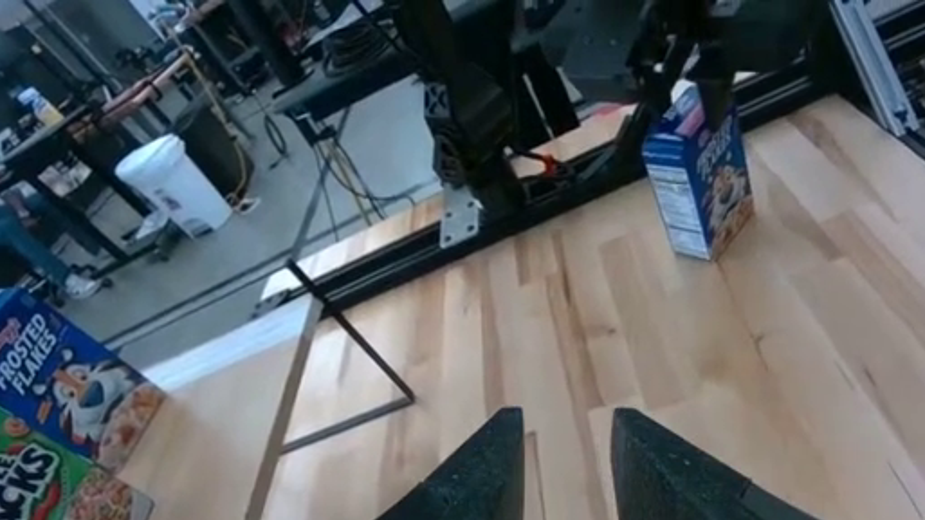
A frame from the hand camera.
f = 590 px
The along-axis distance from the fingertips to the blue cereal box located at <15, 352> works out to 24.1 cm.
In this image, the depth of the green cereal box located at <31, 504> is roughly 29.5 cm.
The arm's lateral step to align the jaws with the blue cereal box located at <15, 352> is 32.8 cm left.
Measured in the wrist cam image, the green cereal box located at <31, 504>'s vertical distance from the end effector's aim line is 12.9 cm down.
To reach the green cereal box located at <31, 504>, the hand has to go left.
